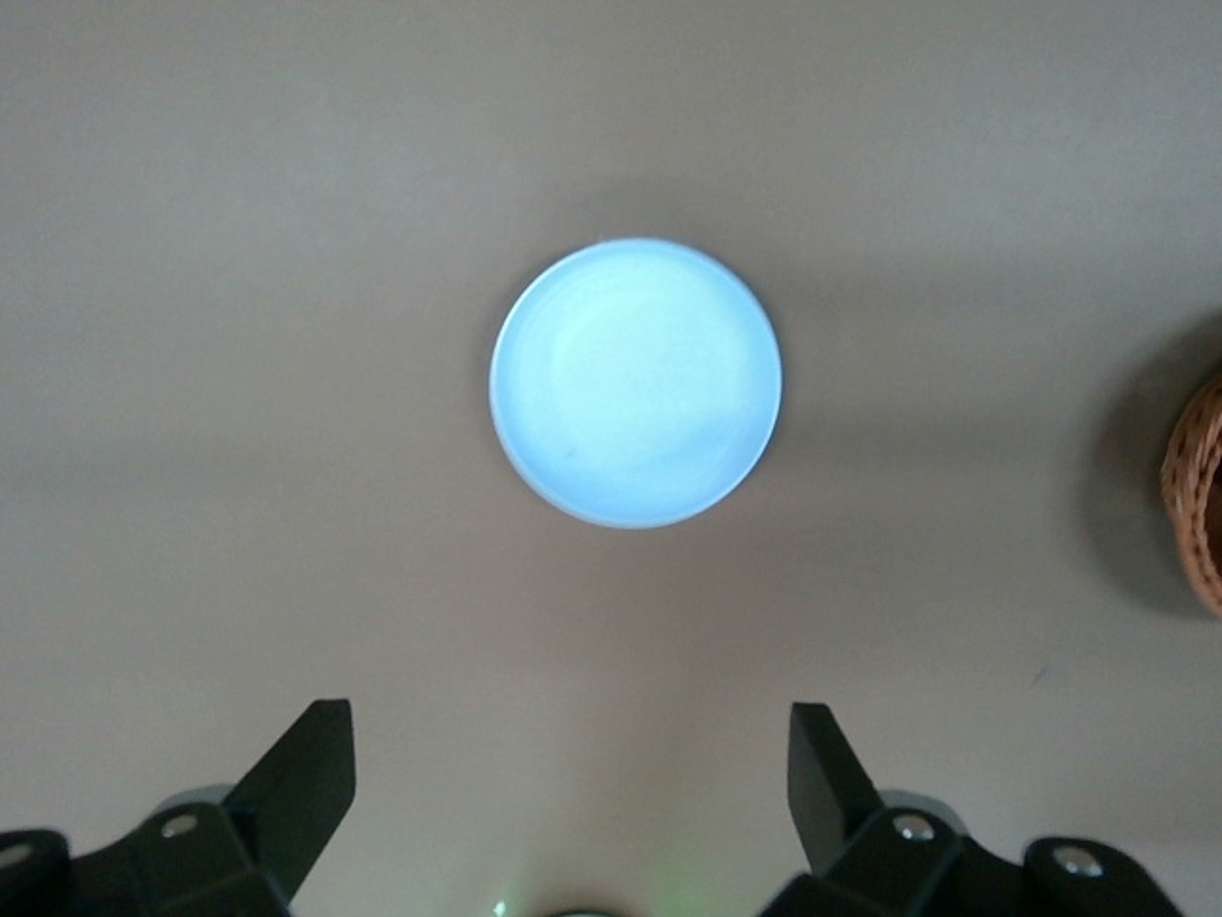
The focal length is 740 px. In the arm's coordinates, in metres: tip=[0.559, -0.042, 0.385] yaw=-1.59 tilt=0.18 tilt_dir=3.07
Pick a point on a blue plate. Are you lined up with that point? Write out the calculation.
Blue plate: at (638, 381)
Spot straight below the gripper: (607, 413)
Gap right in the picture ~ 0.024 m
Gap up in the picture ~ 0.022 m
Picture right, in the arm's axes = (cos(yaw), sin(yaw)) = (cos(-1.59), sin(-1.59)) = (-0.019, -1.000)
Picture up, in the arm's axes = (-sin(yaw), cos(yaw)) = (1.000, -0.019)
Move = gap right * picture right + gap up * picture up = 0.024 * (-0.019, -1.000) + 0.022 * (1.000, -0.019) = (0.022, -0.024) m
Goal = tip + move = (0.559, -0.042) + (0.022, -0.024) = (0.581, -0.066) m
Length of the move = sqrt(0.022**2 + (-0.024)**2) = 0.033 m
Lined up (within 0.02 m)? 0.033 >= 0.02, so no
